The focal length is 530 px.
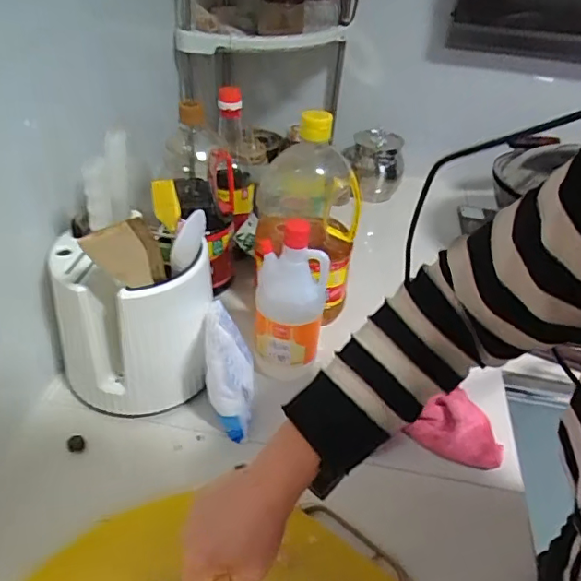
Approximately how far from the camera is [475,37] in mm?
1033

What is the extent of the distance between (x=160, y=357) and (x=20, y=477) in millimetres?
195

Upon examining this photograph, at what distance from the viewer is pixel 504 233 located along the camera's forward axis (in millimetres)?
360

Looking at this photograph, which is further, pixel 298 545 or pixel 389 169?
pixel 389 169

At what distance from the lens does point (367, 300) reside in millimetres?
1248

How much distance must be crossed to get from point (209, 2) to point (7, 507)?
864mm

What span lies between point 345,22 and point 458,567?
94.5cm

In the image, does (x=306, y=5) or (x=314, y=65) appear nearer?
(x=306, y=5)

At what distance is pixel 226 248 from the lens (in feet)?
2.637

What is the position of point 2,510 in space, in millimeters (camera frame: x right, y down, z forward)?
(-299, 229, 550)

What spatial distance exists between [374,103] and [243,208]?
0.530 metres

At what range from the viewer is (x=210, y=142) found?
2.503ft

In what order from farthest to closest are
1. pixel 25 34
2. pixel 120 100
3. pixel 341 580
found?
pixel 120 100 → pixel 25 34 → pixel 341 580

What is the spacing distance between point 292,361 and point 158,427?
0.611ft

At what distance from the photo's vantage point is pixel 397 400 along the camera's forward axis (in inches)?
17.36

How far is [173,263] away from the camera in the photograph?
56.9cm

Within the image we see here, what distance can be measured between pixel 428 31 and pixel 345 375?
1.002m

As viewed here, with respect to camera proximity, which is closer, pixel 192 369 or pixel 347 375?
pixel 347 375

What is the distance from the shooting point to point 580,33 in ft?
3.367

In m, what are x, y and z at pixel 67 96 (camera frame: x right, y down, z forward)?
(-0.467, -0.407, 1.110)

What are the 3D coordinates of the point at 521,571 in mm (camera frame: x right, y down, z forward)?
(240, 291, 549)

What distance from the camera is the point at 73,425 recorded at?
2.092 ft

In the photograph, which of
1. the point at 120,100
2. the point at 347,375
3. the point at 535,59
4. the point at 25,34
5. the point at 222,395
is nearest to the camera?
the point at 347,375
